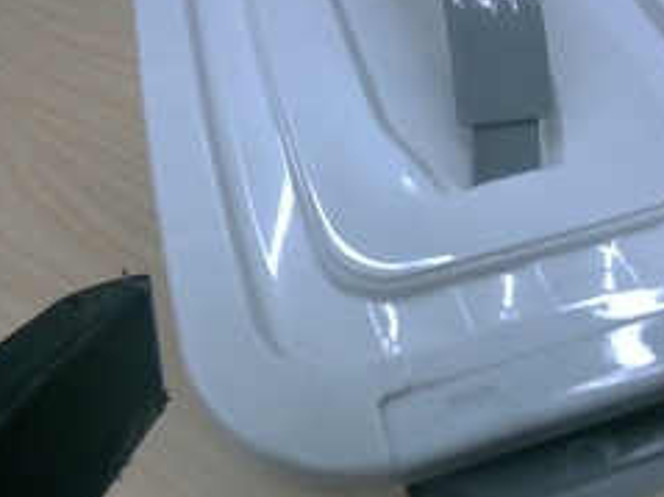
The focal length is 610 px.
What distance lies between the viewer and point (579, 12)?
19.1 centimetres

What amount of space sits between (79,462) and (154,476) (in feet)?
0.669

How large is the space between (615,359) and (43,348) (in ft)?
0.352

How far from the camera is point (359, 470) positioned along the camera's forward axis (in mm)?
119

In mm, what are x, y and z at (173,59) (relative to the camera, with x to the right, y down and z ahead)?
(-45, -55, 181)

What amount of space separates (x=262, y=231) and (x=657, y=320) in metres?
0.097

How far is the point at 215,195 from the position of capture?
155 millimetres

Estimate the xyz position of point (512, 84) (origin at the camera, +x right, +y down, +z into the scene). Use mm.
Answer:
(49, -44, 158)

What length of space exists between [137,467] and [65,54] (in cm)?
26.7

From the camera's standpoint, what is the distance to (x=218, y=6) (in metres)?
0.199

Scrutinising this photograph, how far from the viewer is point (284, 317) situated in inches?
5.75

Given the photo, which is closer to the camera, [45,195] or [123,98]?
[45,195]

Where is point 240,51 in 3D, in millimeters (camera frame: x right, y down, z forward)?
(-27, -60, 189)

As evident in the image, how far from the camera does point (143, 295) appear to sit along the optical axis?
0.269 feet

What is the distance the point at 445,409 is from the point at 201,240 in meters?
0.070

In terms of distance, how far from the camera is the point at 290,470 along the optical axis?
0.401ft

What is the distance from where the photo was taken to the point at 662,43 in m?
0.181

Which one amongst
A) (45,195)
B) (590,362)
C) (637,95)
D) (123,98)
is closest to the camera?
(590,362)

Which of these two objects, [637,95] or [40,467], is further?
[637,95]

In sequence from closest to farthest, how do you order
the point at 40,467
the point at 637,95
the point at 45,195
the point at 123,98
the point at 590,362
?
the point at 40,467
the point at 590,362
the point at 637,95
the point at 45,195
the point at 123,98

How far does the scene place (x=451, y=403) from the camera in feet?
0.401

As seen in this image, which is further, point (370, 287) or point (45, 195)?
point (45, 195)

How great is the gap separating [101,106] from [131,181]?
6.3 centimetres
